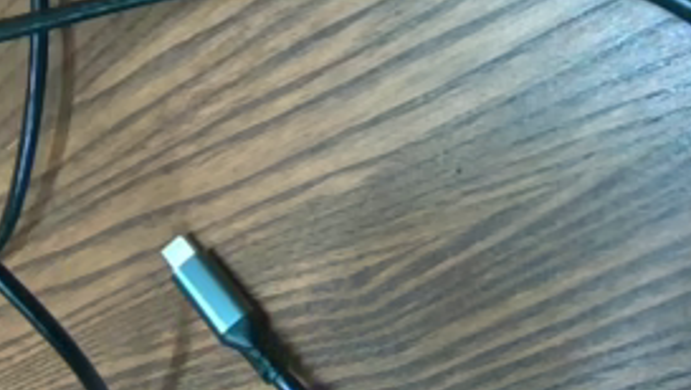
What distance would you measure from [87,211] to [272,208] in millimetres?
61

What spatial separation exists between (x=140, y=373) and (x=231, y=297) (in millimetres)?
45

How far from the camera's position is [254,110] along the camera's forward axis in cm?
19.4

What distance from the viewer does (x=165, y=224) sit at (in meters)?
0.211

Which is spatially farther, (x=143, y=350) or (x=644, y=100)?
(x=143, y=350)

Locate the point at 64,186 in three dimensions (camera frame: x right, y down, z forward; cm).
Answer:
(-8.0, -0.3, 22.6)

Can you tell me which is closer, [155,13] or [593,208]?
[593,208]

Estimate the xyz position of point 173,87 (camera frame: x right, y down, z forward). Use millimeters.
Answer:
(-44, -27, 204)

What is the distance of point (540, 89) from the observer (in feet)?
0.541

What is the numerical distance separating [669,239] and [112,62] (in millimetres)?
138

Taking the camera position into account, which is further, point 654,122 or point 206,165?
point 206,165

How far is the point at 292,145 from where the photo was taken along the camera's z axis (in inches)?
7.52

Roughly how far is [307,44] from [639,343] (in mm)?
91

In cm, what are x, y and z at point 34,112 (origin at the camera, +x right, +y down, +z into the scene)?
(-8.3, -2.2, 21.0)

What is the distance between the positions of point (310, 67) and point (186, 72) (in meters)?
0.035

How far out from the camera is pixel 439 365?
0.599ft

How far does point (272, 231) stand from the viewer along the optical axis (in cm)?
19.7

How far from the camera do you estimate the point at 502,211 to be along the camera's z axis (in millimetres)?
171

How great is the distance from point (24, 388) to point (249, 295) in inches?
3.79

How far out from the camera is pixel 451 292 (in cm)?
17.9

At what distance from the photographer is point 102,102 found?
8.46 inches
